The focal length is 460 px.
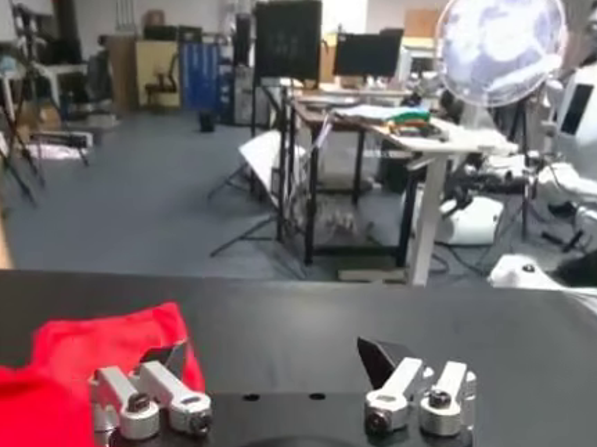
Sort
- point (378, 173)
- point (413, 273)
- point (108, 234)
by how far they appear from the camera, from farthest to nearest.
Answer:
point (378, 173)
point (108, 234)
point (413, 273)

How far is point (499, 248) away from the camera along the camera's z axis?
2.761 m

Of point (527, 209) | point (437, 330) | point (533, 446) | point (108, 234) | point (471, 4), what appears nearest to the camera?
point (533, 446)

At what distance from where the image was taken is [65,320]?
454 mm

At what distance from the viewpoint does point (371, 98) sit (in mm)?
2980

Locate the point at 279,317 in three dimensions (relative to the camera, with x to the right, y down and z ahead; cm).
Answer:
(-2.2, 10.1, 48.9)

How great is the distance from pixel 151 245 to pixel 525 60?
6.554 ft

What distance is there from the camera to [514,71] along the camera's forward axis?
133.6cm

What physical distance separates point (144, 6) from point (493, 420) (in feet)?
25.335

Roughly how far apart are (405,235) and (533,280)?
2.369ft

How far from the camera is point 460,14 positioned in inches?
53.36

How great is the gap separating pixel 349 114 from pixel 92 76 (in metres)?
5.011

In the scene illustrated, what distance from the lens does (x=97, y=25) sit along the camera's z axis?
6.743m

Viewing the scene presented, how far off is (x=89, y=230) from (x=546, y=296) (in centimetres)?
268.2

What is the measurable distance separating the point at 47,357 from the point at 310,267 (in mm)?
2055

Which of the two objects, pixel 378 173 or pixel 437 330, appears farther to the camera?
pixel 378 173

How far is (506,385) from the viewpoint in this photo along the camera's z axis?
16.34 inches

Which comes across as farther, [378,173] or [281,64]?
[378,173]

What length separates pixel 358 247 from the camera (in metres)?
2.577

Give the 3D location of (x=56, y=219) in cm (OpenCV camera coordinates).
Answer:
(-159.6, -2.9, 285.6)

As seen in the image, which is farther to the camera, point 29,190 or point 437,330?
point 29,190

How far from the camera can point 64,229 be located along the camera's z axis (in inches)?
107.15

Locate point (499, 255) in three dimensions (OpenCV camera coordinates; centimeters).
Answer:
(110.9, 18.1, 265.6)
